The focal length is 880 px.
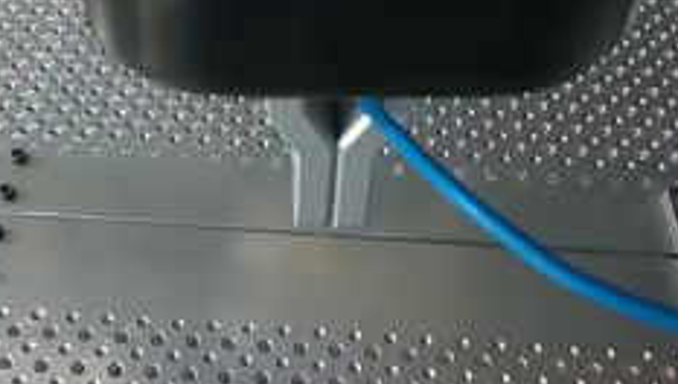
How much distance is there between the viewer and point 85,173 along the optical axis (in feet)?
1.826

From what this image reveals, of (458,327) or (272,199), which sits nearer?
(458,327)

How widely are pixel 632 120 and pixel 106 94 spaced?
36.4cm

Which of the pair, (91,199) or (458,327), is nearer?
(458,327)

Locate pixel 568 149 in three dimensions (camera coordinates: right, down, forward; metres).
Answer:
(0.152, -0.028, 0.604)

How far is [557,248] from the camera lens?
0.552 m

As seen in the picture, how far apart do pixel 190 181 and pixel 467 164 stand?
0.594 ft

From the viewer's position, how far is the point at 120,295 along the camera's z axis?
0.503 metres

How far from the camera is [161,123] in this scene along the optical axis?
1.931ft

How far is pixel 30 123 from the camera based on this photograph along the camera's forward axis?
579 mm

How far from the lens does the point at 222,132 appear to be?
590 millimetres

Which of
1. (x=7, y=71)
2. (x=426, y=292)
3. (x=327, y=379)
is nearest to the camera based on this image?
(x=327, y=379)

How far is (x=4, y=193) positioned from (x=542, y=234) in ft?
1.099

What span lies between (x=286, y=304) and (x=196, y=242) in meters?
0.069

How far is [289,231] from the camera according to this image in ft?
1.779

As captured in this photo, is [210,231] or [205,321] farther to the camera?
[210,231]

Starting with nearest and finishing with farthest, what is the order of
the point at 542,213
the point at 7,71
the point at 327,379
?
the point at 327,379 → the point at 542,213 → the point at 7,71

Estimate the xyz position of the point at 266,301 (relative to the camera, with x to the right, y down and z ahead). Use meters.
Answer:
(-0.042, 0.063, 0.510)

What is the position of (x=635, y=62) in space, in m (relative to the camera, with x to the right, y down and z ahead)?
(0.215, -0.095, 0.664)

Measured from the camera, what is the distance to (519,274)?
0.538m

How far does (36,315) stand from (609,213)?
13.94 inches

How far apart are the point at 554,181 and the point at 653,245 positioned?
70mm

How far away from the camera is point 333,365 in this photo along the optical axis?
48.8 cm
